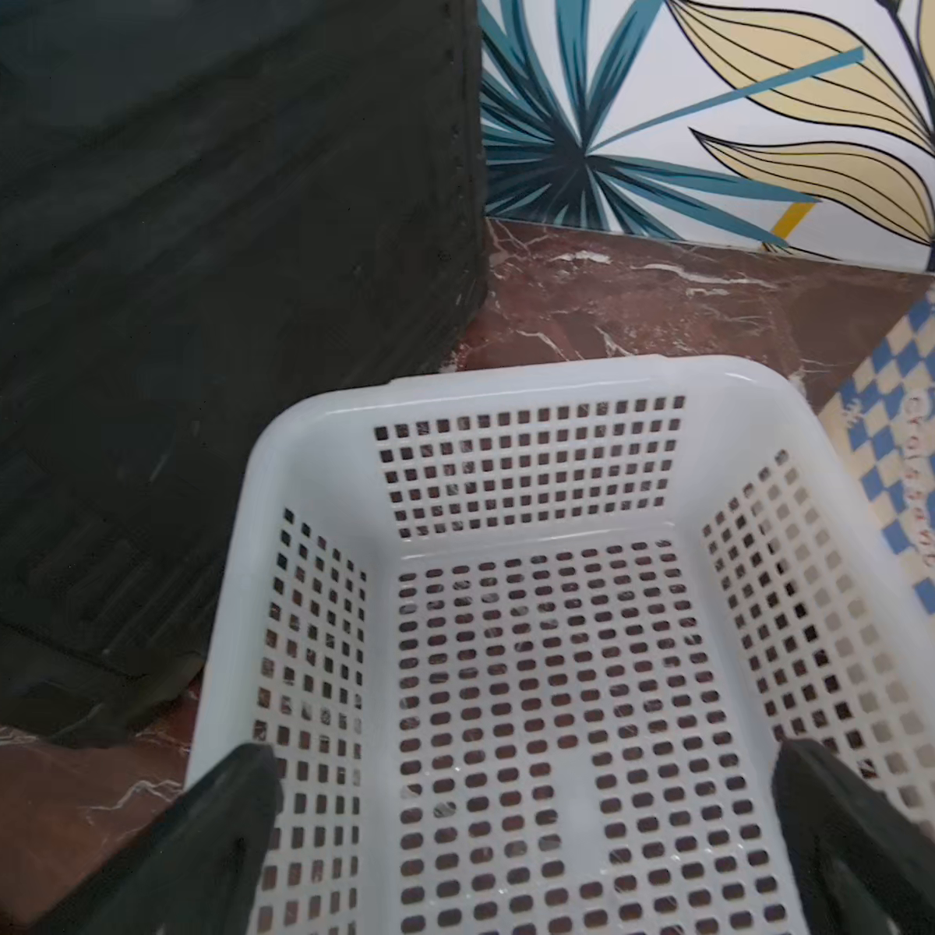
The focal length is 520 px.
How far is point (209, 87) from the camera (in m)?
0.169
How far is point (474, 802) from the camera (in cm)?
25.4
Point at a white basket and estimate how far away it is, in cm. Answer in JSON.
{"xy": [563, 586], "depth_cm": 31.0}
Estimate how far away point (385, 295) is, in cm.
29.8
